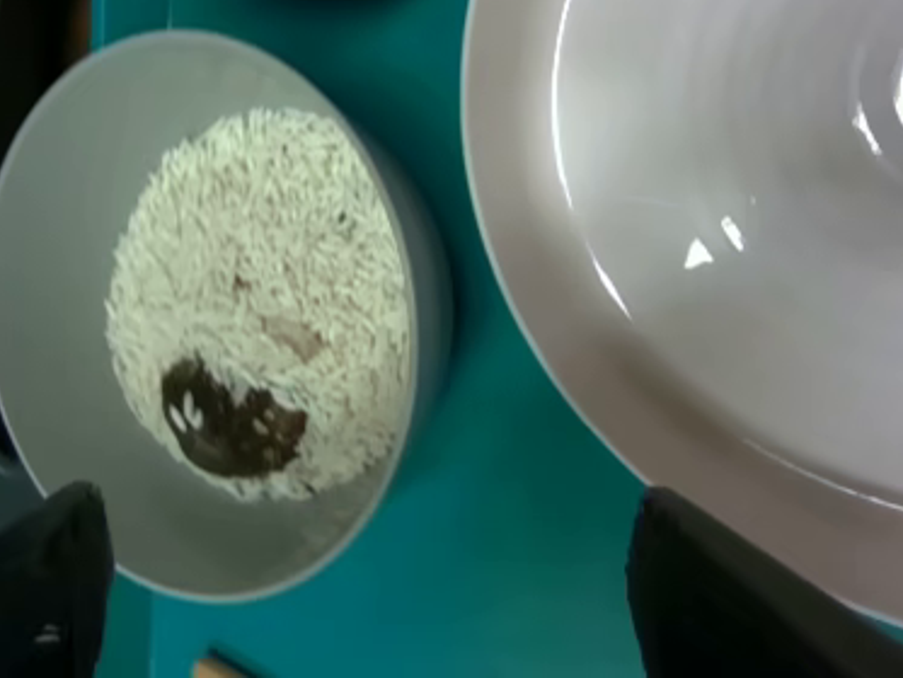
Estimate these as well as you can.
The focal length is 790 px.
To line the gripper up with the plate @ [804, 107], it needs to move 8 cm right.
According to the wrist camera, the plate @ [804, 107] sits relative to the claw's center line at 3 cm up.
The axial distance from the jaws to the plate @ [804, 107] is 7 cm.
